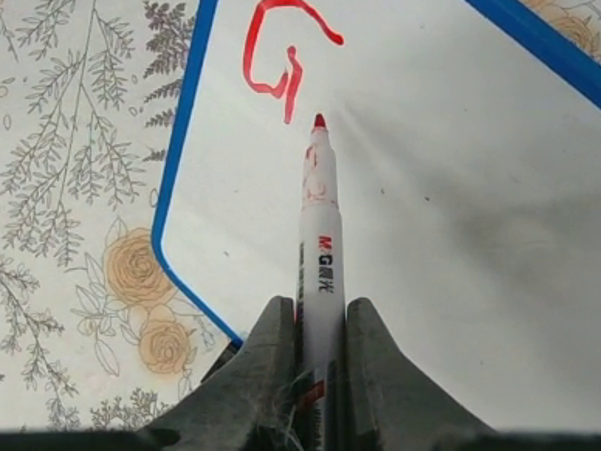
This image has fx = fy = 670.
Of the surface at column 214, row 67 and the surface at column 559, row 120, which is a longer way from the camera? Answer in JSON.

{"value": "surface at column 214, row 67"}

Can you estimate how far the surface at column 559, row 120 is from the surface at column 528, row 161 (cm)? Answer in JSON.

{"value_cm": 1.4}

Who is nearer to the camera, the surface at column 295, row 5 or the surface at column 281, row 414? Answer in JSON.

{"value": "surface at column 281, row 414"}

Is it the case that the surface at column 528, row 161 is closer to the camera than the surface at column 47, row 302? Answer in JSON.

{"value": true}

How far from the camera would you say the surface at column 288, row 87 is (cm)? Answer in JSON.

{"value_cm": 19.9}

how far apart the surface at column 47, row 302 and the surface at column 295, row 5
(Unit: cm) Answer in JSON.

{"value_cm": 23.4}

